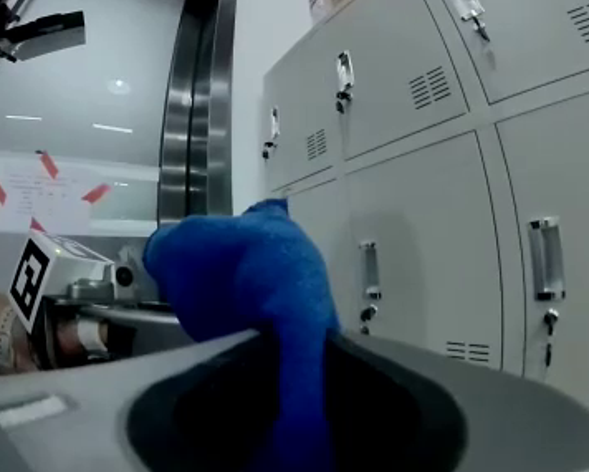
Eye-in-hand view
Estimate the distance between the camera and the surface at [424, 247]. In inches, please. 15.0 inches
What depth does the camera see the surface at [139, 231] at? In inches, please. 28.9 inches
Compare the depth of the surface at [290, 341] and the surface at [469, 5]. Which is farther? The surface at [469, 5]
